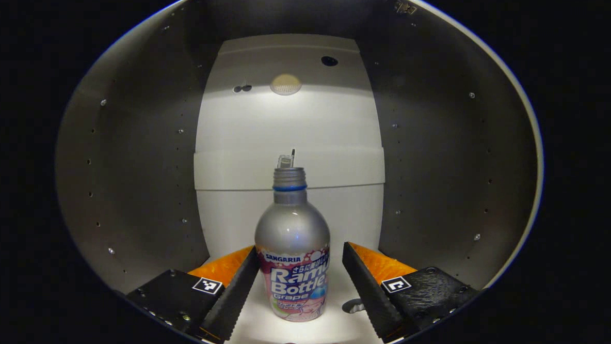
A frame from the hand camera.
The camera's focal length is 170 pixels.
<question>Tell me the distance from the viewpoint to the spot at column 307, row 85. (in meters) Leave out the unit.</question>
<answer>0.284</answer>
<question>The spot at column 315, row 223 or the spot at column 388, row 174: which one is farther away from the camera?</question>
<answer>spot at column 388, row 174</answer>
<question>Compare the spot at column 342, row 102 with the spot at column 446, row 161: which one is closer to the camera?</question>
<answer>spot at column 446, row 161</answer>
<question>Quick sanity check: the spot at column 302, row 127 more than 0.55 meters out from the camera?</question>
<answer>No</answer>
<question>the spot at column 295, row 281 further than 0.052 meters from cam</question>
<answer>Yes</answer>
